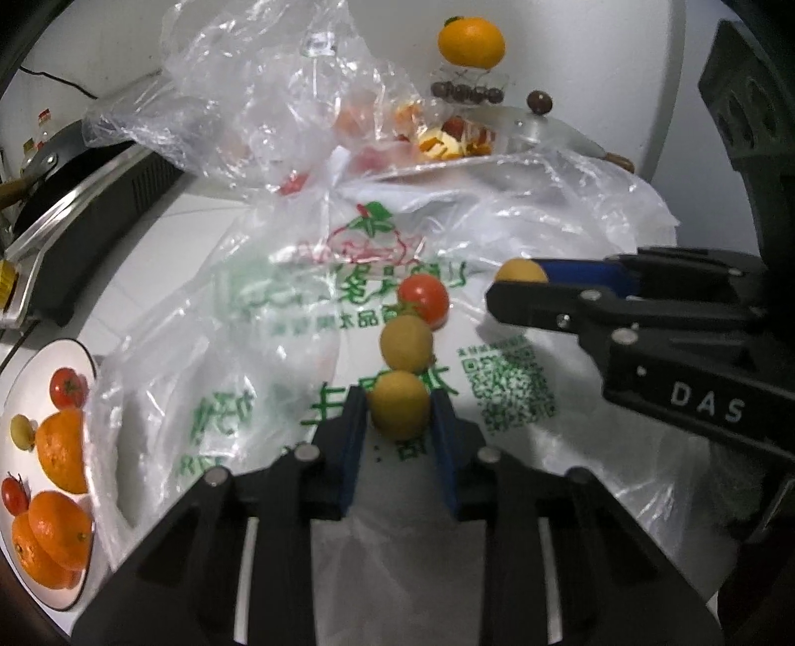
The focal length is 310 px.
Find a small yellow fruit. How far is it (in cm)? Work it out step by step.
Pixel: (398, 405)
Edge pixels: (371, 411), (429, 400)
Span in pixels = √((429 − 371)² + (411 − 400)²) = 59 px
Actual span ≈ 2.2 cm
Depth = focal length × actual span ÷ span in pixels = 310 × 2.2 ÷ 59 = 11.6 cm
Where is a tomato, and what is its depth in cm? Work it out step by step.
Pixel: (424, 299)
Edge pixels: (405, 278), (447, 314)
Span in pixels = √((447 − 405)² + (314 − 278)²) = 55 px
Actual span ≈ 2.7 cm
Depth = focal length × actual span ÷ span in pixels = 310 × 2.7 ÷ 55 = 15.2 cm
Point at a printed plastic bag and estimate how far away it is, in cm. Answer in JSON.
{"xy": [347, 297], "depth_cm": 17.3}
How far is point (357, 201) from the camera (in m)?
0.167
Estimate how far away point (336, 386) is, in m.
0.137
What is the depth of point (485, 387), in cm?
13.8
